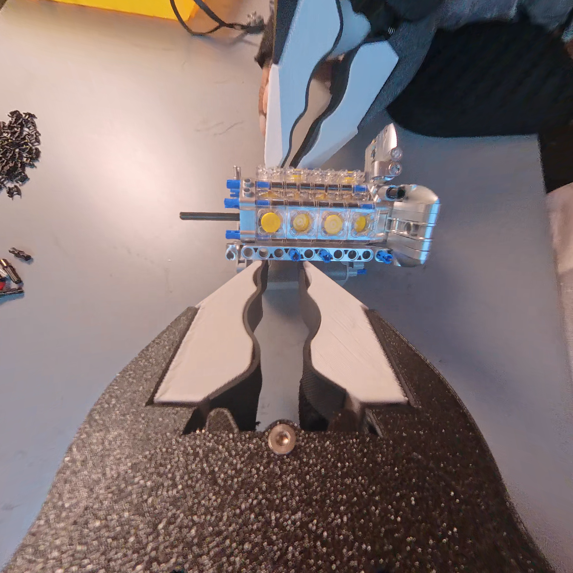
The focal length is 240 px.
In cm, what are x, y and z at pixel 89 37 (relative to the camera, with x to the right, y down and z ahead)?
(-21.5, -27.1, 26.2)

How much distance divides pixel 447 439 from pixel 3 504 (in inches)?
10.15

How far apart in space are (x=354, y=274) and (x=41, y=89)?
1.171 ft

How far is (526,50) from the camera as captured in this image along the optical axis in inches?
9.10

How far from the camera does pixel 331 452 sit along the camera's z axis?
5.0cm

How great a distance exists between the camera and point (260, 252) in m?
0.140

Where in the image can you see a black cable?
(217, 24)

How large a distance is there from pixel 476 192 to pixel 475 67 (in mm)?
123

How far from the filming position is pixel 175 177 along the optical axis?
0.216 metres

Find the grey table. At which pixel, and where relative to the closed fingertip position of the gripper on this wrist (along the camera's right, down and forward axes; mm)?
(124,124), offset (-156, -142, 79)

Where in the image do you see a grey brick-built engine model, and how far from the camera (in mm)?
[325,223], 135 mm

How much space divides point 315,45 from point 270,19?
72 mm

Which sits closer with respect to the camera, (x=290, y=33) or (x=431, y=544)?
(x=431, y=544)

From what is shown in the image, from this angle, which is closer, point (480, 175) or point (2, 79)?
point (480, 175)

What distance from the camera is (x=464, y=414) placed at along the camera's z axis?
0.061 meters

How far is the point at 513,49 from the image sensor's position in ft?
0.760

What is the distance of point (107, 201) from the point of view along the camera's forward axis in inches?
8.24

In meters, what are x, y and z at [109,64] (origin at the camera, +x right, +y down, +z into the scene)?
(-0.185, -0.233, 0.252)

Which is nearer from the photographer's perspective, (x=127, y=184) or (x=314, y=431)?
(x=314, y=431)

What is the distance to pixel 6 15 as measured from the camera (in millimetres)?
269
